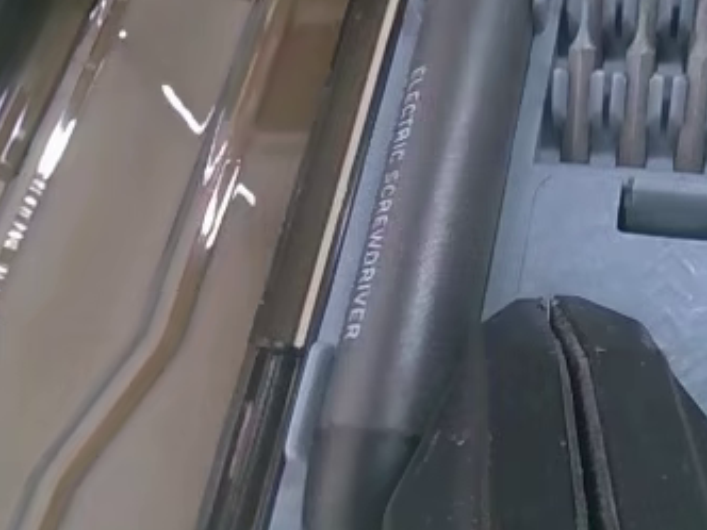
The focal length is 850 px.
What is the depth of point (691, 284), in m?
0.10
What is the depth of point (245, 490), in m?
0.10
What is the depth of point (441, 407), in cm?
7.8
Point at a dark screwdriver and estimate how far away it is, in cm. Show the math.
Location: (429, 173)
Edge pixels: (388, 159), (501, 189)
Apparent size = √((501 − 388)² + (189 − 159)²) = 117 px
Physical size ≈ 1.5 cm
Distance = focal length × physical size ÷ apparent size = 850 × 1.5 ÷ 117 = 10.9 cm
